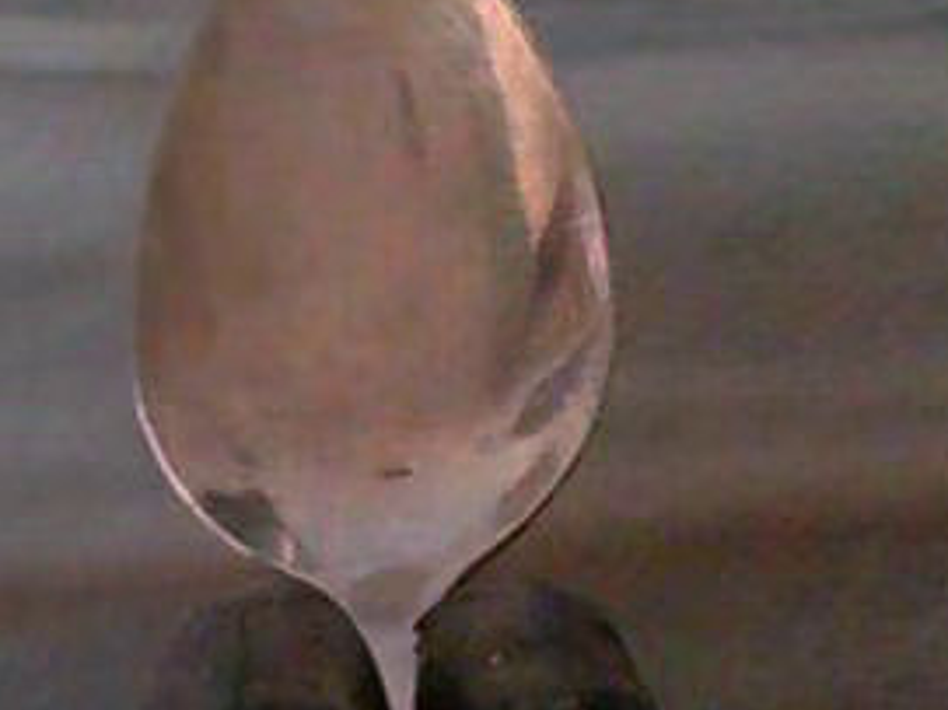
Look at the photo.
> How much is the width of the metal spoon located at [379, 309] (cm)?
I'd put it at 4.4 centimeters.
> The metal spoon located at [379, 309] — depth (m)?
The depth is 0.121 meters.
